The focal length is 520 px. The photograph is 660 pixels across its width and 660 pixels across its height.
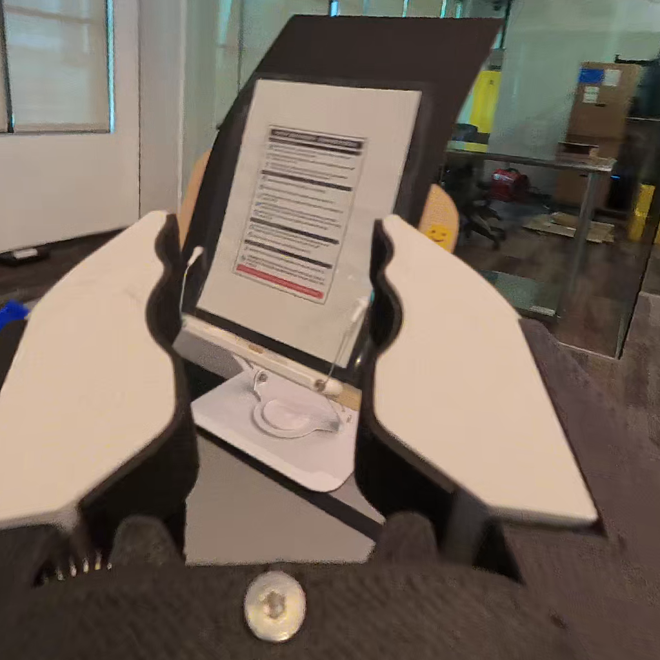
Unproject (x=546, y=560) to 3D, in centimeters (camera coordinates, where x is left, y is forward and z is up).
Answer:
(-2.3, 6.5, -2.4)

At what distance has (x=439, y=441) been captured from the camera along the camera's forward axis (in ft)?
0.248

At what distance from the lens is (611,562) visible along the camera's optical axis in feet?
0.215

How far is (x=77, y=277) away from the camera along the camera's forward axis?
9.7 centimetres

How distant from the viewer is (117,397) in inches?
3.03

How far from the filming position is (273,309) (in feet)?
1.867

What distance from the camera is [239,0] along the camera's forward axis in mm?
3964

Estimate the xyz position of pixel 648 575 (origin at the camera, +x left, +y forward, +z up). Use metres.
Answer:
(-0.033, 0.065, -0.025)

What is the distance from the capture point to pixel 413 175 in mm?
493

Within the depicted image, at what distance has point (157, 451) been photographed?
0.071 metres

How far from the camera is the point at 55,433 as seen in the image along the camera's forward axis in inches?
2.82
